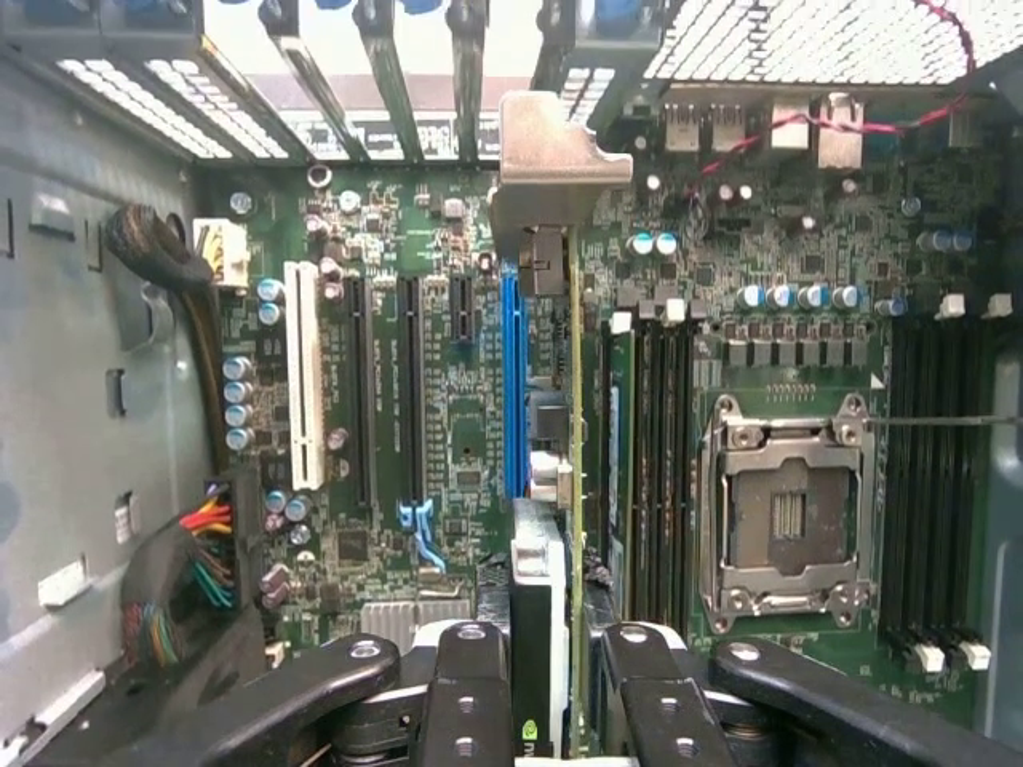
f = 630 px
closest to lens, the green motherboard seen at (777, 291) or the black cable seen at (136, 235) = the black cable
